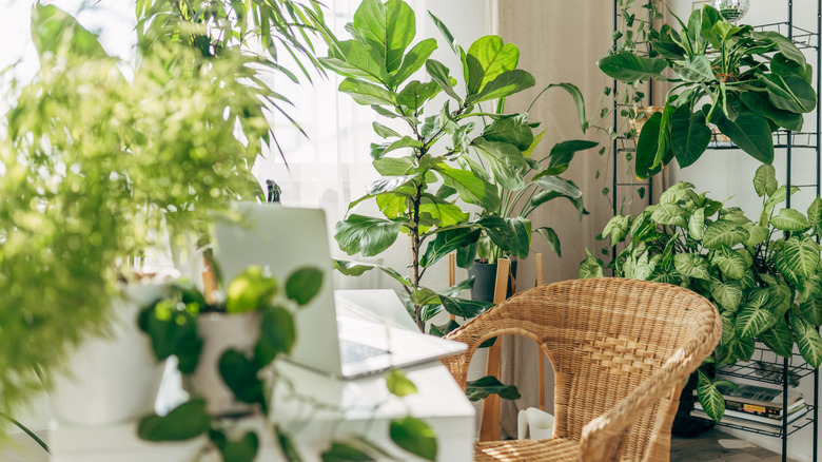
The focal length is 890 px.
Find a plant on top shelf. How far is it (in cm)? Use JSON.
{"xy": [718, 90], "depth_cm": 211.9}
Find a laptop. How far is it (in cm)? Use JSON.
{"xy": [320, 319], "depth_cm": 114.7}
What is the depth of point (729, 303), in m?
2.155
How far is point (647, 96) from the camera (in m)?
2.850
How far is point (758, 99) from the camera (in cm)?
211.7
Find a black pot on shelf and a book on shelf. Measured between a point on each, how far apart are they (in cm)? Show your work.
Black pot on shelf: at (687, 406), depth: about 244.2 cm
Book on shelf: at (761, 418), depth: about 224.1 cm
Gap across the image: about 12.4 cm
Depth gap = 244.2 - 224.1 = 20.1 cm
Straight-line distance = sqrt(gap across the image^2 + depth gap^2) = sqrt(12.4^2 + 20.1^2) = 23.6 cm
